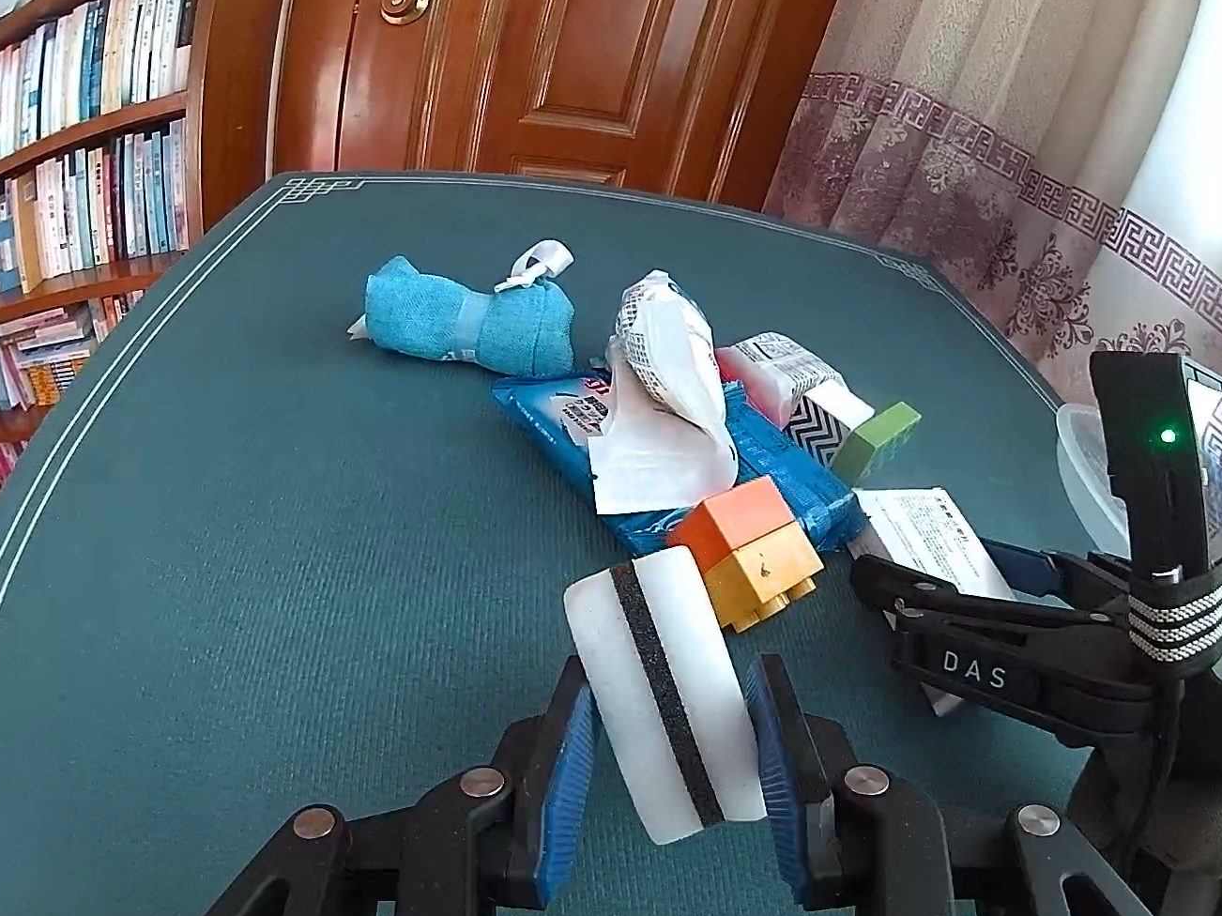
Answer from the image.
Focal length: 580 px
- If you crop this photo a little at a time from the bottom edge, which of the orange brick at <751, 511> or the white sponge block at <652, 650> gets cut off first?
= the white sponge block
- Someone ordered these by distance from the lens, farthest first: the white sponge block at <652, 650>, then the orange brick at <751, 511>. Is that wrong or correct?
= wrong
